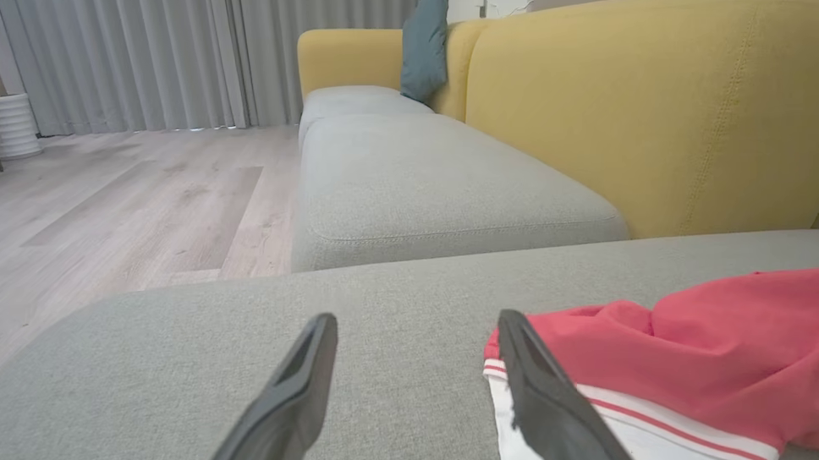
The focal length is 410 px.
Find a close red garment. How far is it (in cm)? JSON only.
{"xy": [770, 353], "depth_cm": 21.2}
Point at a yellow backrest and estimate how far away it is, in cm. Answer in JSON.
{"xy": [683, 95], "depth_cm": 62.2}
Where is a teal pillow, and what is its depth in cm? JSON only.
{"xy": [424, 74], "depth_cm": 176.1}
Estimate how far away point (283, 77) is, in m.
3.316
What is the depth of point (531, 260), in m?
0.442
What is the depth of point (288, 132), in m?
3.138
